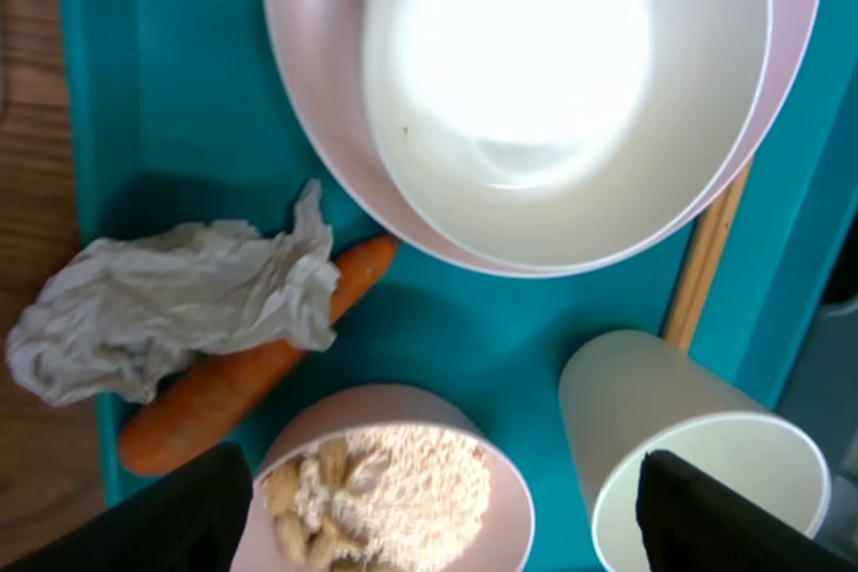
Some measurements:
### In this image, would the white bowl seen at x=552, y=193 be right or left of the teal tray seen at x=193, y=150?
right

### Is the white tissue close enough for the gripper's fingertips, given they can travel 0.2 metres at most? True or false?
true

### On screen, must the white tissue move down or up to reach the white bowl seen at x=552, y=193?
up

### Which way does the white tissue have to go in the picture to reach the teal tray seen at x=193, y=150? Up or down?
up

